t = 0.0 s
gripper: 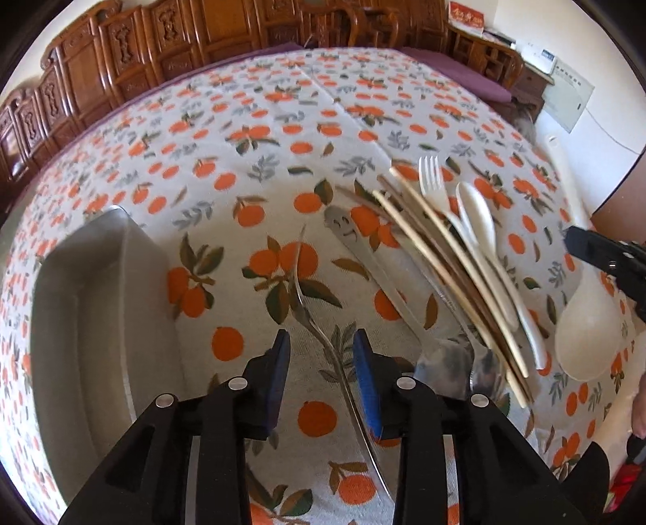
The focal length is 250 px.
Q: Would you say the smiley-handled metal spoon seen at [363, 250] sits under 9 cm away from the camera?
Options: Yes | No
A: No
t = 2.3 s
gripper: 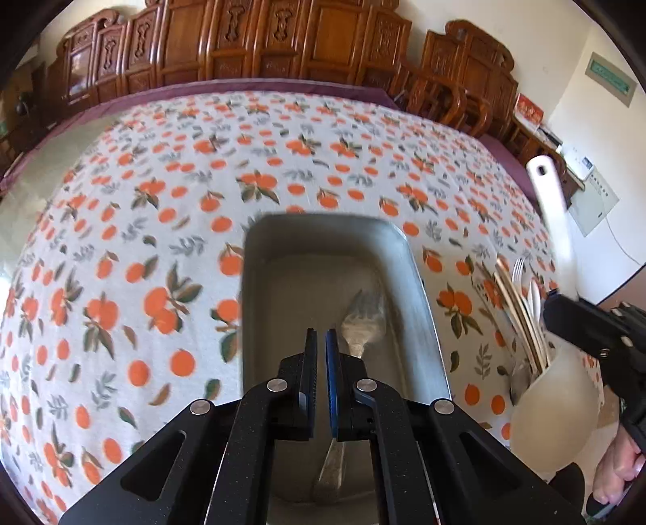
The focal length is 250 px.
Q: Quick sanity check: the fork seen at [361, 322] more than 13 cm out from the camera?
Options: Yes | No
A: Yes
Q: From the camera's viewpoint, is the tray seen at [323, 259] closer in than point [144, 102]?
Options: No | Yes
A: Yes
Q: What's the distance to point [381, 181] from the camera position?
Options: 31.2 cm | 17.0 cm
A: 31.2 cm
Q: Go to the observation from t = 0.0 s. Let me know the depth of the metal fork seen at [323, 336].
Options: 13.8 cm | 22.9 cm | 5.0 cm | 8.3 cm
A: 13.8 cm
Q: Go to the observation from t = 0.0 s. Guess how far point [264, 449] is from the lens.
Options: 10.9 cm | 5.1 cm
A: 10.9 cm
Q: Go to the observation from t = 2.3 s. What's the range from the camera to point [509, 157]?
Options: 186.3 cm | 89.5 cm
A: 89.5 cm
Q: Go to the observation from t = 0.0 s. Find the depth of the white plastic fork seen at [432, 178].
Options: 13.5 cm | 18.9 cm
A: 18.9 cm
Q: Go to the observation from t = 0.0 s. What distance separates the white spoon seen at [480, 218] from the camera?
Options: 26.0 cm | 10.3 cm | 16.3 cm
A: 16.3 cm
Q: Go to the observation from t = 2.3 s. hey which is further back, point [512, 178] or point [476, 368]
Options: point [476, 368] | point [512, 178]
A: point [512, 178]
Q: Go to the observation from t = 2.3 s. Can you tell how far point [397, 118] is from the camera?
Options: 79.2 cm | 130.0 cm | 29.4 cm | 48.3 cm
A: 48.3 cm
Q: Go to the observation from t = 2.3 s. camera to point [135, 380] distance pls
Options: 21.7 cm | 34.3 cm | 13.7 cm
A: 13.7 cm
